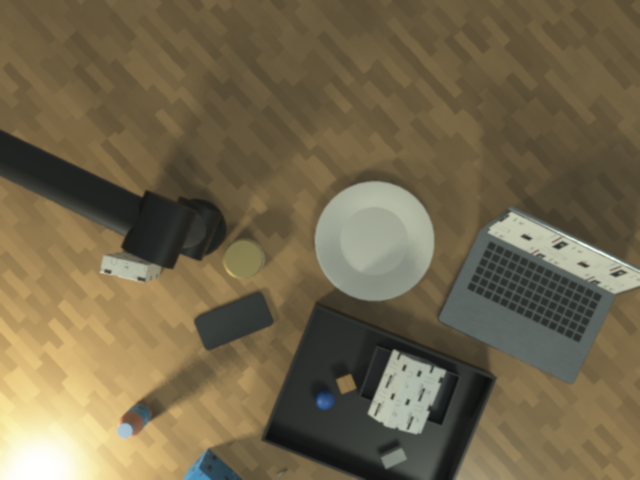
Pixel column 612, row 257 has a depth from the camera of 5.6 ft.
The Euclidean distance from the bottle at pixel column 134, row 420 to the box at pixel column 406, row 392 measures 1.8 ft.
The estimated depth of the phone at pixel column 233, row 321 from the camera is 6.3 ft.
